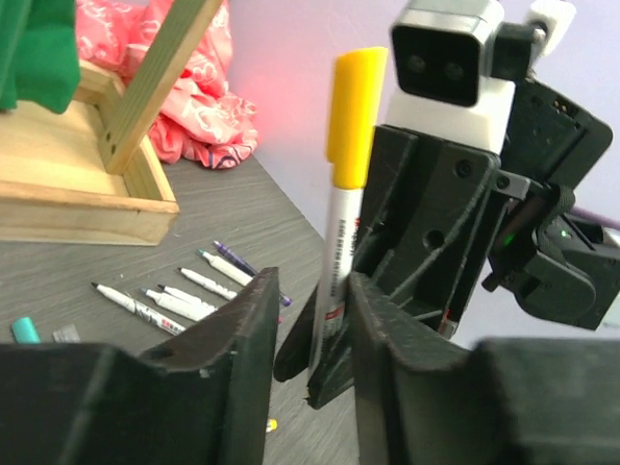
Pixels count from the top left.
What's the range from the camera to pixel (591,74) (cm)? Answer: 52.5 centimetres.
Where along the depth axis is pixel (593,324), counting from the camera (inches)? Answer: 10.3 inches.
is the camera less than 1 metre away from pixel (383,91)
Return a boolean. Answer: True
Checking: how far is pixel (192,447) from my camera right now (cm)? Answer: 6.3 centimetres.
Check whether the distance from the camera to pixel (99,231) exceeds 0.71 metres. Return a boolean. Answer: False
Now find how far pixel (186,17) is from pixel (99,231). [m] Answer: 0.209 metres.
